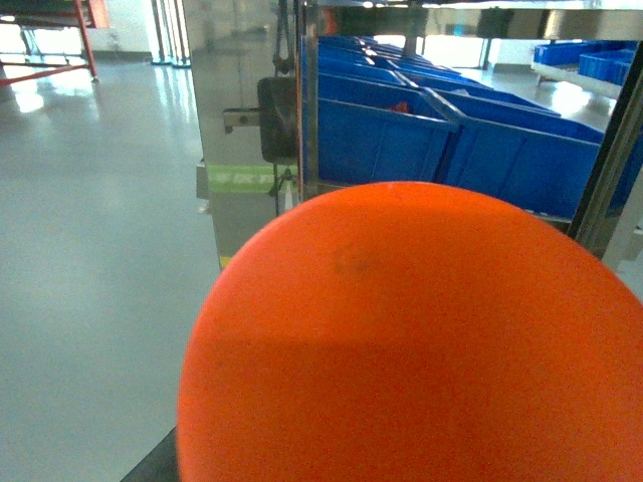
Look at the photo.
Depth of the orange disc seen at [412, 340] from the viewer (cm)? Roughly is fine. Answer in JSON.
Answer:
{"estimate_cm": 7}
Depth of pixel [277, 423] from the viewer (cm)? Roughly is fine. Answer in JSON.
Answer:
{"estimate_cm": 6}
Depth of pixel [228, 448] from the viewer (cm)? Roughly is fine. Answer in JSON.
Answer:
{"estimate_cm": 6}
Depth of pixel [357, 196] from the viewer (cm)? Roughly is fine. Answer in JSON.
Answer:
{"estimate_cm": 9}
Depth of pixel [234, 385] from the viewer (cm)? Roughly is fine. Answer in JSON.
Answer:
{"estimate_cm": 7}
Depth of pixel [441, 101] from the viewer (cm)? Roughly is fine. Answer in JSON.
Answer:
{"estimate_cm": 93}
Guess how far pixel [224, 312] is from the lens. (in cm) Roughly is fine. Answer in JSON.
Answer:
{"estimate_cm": 7}
